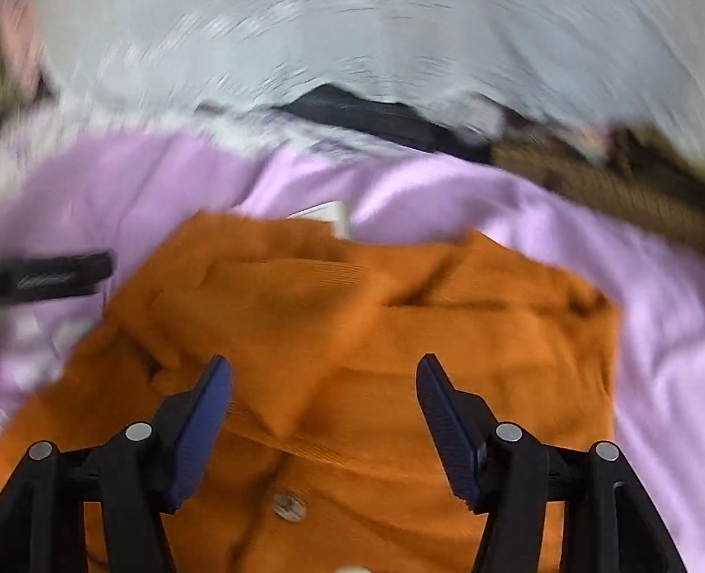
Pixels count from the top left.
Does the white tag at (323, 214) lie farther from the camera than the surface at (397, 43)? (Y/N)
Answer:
N.
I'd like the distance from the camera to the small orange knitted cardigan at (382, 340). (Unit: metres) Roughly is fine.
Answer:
Approx. 0.20 metres.
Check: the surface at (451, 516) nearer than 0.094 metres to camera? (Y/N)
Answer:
N.
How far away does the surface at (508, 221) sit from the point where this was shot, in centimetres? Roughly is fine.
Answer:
Approx. 25 centimetres.
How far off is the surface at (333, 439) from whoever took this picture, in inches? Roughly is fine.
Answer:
Approx. 6 inches.
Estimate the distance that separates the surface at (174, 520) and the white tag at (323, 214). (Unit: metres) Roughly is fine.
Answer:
Approx. 0.24 metres.
